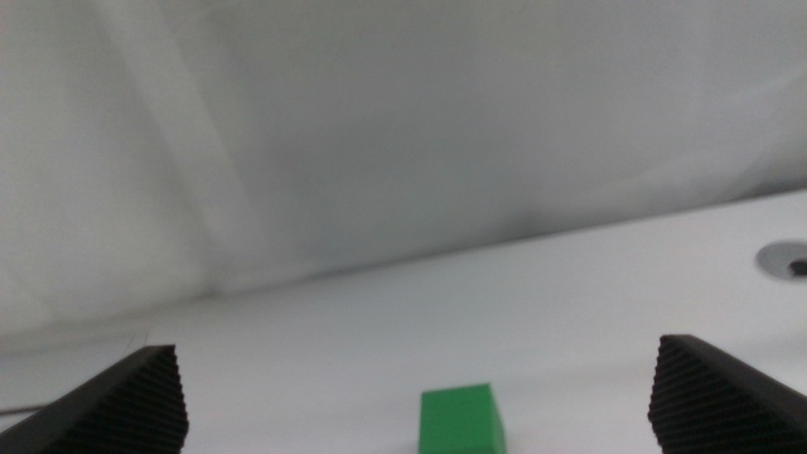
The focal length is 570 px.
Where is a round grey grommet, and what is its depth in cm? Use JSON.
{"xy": [783, 256], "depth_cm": 47.6}
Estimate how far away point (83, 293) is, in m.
0.69
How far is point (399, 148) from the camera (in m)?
0.57
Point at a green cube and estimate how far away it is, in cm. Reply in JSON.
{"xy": [460, 423], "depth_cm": 36.2}
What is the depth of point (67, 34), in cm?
51.1
